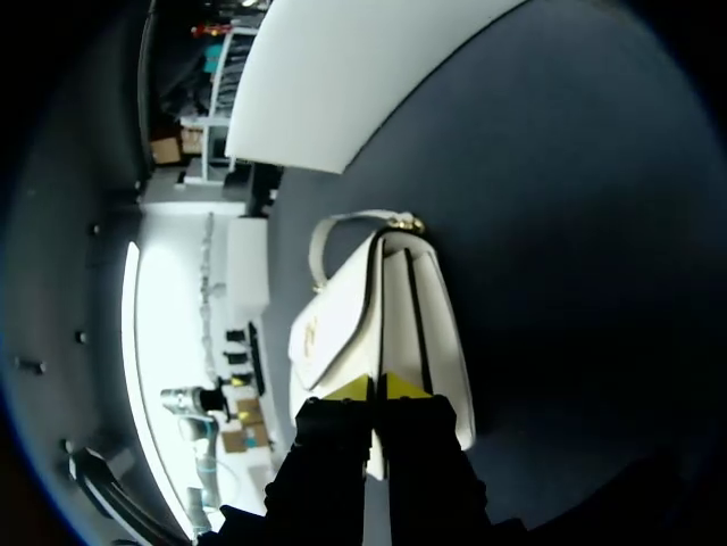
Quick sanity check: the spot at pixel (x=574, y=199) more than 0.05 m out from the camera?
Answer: yes
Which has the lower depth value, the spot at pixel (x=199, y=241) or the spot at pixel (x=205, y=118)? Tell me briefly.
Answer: It looks like the spot at pixel (x=205, y=118) is nearer.
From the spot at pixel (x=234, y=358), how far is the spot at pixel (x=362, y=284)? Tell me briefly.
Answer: Somewhere around 2.26 m.
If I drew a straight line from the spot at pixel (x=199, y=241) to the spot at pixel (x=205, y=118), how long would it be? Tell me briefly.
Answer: approx 1.62 m
